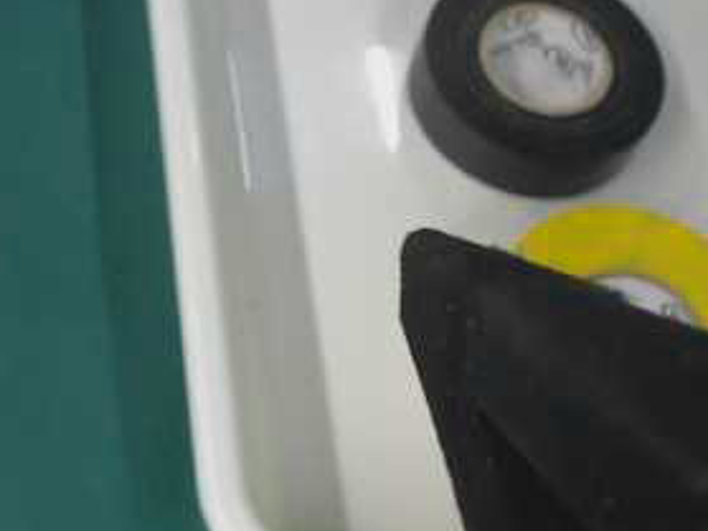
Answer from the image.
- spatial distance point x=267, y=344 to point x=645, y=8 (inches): 6.6
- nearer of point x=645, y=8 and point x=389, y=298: point x=389, y=298
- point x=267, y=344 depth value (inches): 16.0
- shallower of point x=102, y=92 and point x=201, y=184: point x=201, y=184
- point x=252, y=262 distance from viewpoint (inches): 16.4
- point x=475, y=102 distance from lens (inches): 17.1
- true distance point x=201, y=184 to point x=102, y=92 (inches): 2.8
